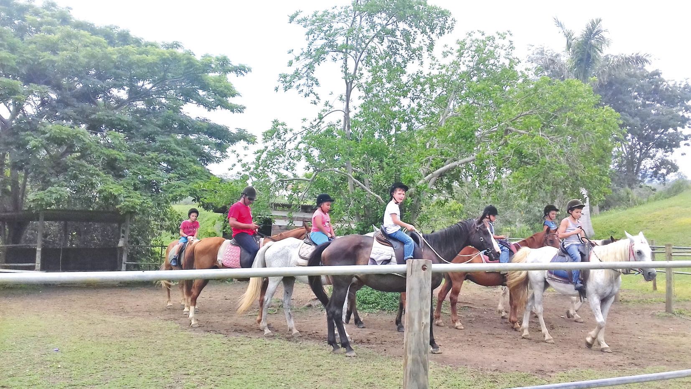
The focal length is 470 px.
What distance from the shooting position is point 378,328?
7961mm

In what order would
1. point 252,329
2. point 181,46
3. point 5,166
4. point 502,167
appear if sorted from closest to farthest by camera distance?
point 252,329 → point 502,167 → point 5,166 → point 181,46

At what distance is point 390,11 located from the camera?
1055 centimetres

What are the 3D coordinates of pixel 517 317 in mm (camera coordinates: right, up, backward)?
(3158, -2252, -8703)

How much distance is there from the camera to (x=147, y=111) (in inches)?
600

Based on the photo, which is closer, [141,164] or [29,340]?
[29,340]

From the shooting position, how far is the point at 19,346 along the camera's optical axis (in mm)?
4129

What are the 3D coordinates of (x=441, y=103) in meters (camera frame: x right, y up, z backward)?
(2.18, 2.08, -10.77)

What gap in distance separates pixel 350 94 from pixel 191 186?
5230 mm

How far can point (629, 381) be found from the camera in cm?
291

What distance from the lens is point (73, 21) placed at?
15359mm

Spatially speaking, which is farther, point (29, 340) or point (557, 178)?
point (557, 178)

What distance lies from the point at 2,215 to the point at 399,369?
13.1 meters

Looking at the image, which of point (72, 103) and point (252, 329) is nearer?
point (252, 329)

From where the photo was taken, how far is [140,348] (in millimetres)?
4887

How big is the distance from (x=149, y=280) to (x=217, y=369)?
9.23 ft

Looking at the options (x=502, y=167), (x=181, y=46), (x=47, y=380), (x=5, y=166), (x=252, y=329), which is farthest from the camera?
(x=181, y=46)

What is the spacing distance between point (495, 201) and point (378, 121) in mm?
3140

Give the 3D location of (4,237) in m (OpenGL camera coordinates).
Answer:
(-10.17, -1.28, -14.14)

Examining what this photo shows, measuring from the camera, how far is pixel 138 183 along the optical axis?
43.0 feet

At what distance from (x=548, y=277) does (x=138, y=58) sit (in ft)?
42.5

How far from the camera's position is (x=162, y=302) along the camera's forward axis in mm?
10344

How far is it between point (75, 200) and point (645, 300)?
46.3 feet
